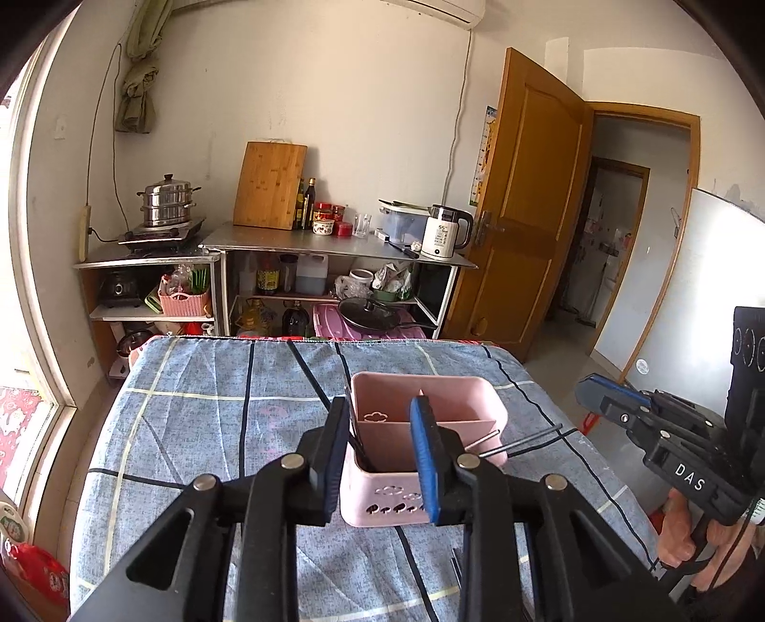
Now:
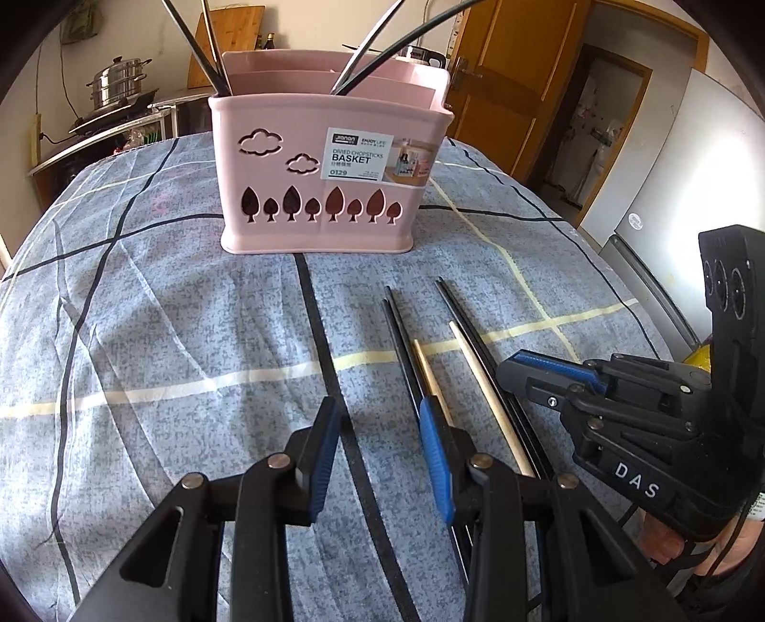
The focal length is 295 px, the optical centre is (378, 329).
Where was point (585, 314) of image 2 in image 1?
hidden
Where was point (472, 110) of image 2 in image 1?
[495, 263]
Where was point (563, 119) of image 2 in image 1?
[574, 240]
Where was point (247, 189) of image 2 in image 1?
[373, 505]
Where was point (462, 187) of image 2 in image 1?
hidden
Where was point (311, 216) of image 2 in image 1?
[409, 510]
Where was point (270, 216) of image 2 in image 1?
[383, 512]
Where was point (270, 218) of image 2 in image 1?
[383, 512]
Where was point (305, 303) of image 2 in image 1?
[410, 566]
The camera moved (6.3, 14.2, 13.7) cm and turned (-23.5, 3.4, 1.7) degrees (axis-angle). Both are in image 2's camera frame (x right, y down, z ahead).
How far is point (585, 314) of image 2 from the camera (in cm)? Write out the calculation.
Same point in image 1: hidden, so can't triangulate
Depth ≈ 21.8 cm
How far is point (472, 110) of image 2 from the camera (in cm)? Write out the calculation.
Same point in image 1: (495, 263)
Lens distortion: too large to triangulate
Depth ≈ 110.1 cm
